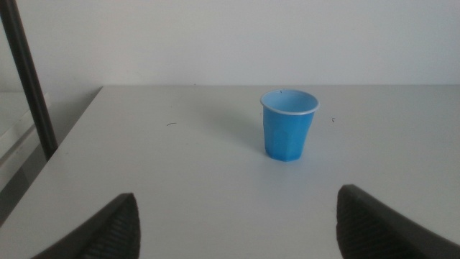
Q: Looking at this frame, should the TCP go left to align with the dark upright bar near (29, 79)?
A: Yes
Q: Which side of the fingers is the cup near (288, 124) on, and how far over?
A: Something like 6.4cm to the right.
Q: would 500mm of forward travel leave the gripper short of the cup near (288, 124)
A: No
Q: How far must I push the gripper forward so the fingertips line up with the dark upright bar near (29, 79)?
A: 29.4cm in the pointing direction.
